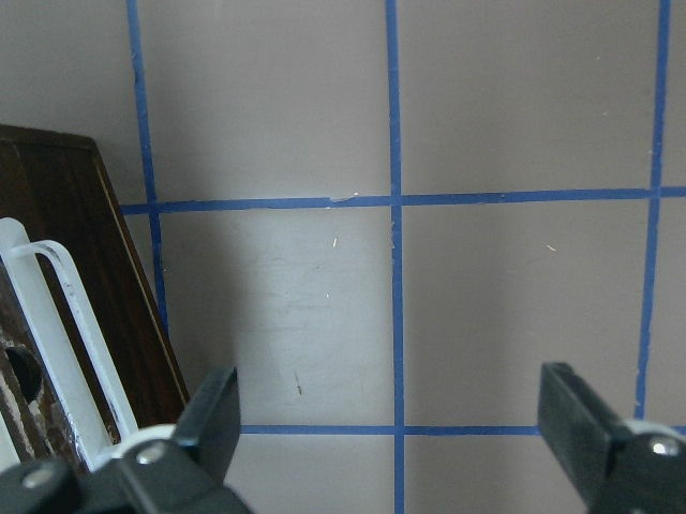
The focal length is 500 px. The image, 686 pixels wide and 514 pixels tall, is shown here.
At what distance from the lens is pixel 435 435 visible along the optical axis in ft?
1.690

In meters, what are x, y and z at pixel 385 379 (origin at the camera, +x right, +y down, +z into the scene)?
(0.034, 0.126, 0.507)

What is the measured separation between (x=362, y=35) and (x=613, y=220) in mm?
286

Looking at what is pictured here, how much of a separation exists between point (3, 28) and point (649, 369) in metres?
0.697

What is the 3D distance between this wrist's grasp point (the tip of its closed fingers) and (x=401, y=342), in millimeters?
345

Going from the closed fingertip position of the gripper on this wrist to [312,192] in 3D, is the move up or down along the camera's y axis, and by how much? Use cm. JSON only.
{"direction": "up", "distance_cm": 9.8}

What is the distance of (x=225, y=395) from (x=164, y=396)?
38.2cm

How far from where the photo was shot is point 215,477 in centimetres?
11.7

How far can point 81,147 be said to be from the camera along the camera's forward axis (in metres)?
0.456

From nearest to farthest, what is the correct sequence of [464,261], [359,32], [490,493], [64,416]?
[64,416], [359,32], [464,261], [490,493]

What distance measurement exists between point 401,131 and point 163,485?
1.349 feet

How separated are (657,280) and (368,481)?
35.1 centimetres

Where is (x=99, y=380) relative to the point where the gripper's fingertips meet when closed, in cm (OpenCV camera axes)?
(-18.6, 4.8, 18.7)

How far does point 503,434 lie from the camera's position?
511mm

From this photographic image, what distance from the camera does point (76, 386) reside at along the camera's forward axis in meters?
0.349

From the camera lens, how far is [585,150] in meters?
0.456

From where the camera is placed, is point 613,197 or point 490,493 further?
point 490,493

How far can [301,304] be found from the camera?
498mm

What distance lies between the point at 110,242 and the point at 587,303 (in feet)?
1.479

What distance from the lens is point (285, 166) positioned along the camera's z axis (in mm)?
474

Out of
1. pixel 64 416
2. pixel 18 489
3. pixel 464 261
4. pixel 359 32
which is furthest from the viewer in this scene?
pixel 464 261

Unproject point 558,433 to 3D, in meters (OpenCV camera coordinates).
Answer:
(0.054, 0.047, 0.131)

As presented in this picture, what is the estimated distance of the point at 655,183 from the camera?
1.502 ft

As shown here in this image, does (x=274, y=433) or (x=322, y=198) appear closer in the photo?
(x=322, y=198)

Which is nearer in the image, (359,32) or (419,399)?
(359,32)

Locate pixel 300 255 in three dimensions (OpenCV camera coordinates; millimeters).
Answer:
(-50, 0, 489)

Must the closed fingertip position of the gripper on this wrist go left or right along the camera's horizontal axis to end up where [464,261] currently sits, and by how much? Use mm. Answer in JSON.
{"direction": "right", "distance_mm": 97}
